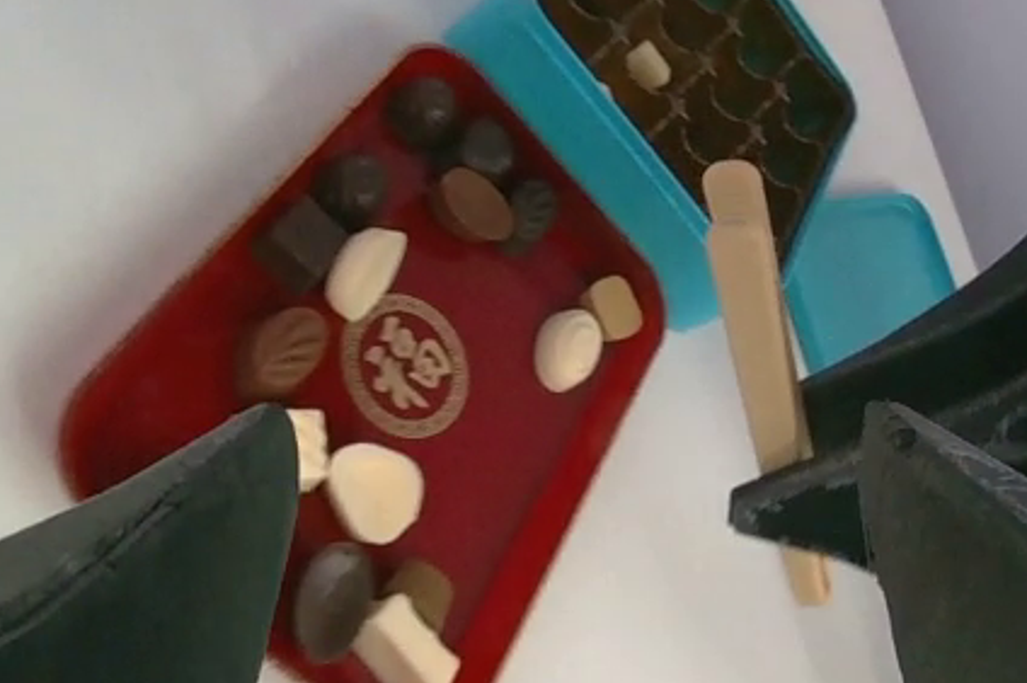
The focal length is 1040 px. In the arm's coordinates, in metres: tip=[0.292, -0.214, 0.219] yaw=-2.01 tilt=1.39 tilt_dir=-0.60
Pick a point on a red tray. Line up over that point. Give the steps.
Red tray: at (514, 458)
Where the gripper would land: (74, 609)
Error right in the image ≈ 0.153 m
Error up in the image ≈ 0.074 m
Image right, in the arm's axes = (cos(yaw), sin(yaw)) = (cos(-2.01), sin(-2.01)) = (-0.425, -0.905)
Image up, in the arm's axes = (-sin(yaw), cos(yaw)) = (0.905, -0.425)
Move = error right · image right + error up · image up = 0.153 · (-0.425, -0.905) + 0.074 · (0.905, -0.425) = (0.002, -0.170) m
Target = tip + move = (0.292, -0.214) + (0.002, -0.170) = (0.294, -0.384) m
Distance to move = √(0.002² + (-0.170)²) = 0.170 m
Already lined up (within 0.02 m)? 0.170 ≥ 0.02, so no
